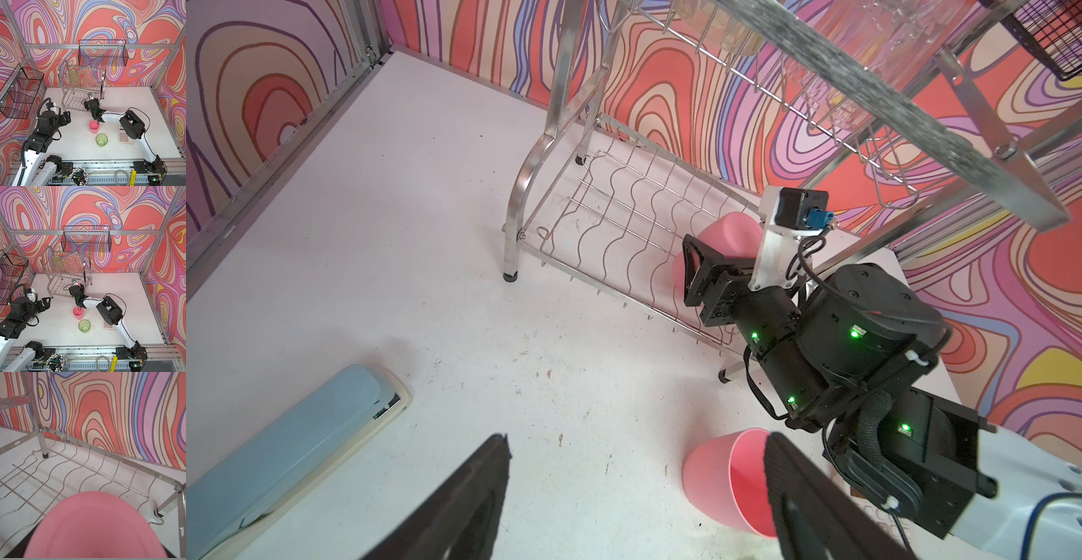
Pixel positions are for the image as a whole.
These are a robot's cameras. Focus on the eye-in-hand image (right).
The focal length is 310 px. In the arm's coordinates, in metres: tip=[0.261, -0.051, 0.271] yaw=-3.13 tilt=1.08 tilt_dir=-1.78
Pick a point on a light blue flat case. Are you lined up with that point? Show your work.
Light blue flat case: pixel (283, 436)
Going straight down, the gripper lands at: (525, 480)
Error right in the picture ≈ -0.165 m
Error up in the picture ≈ 0.021 m
Picture right, in the arm's axes = (cos(yaw), sin(yaw)) = (cos(-3.13), sin(-3.13)) = (-1.000, -0.012)
Picture up, in the arm's axes = (-sin(yaw), cos(yaw)) = (0.012, -1.000)
Move = error right * picture right + error up * picture up = -0.165 * (-1.000, -0.012) + 0.021 * (0.012, -1.000) = (0.165, -0.019) m
Target = tip + move = (0.261, -0.051) + (0.165, -0.019) = (0.426, -0.070) m
Distance to move = sqrt(0.165^2 + (-0.019)^2) = 0.166 m
Lined up (within 0.02 m)? 0.166 >= 0.02, so no
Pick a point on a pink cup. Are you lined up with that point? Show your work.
Pink cup: pixel (724, 235)
Going straight down, the gripper lands at: (525, 480)
Error right in the picture ≈ 0.153 m
Error up in the picture ≈ 0.211 m
Picture right, in the arm's axes = (cos(yaw), sin(yaw)) = (cos(-3.13), sin(-3.13)) = (-1.000, -0.012)
Picture up, in the arm's axes = (-sin(yaw), cos(yaw)) = (0.012, -1.000)
Move = error right * picture right + error up * picture up = 0.153 * (-1.000, -0.012) + 0.211 * (0.012, -1.000) = (-0.150, -0.213) m
Target = tip + move = (0.261, -0.051) + (-0.150, -0.213) = (0.111, -0.264) m
Distance to move = sqrt((-0.150)^2 + (-0.213)^2) = 0.261 m
Lined up (within 0.02 m)? 0.261 >= 0.02, so no
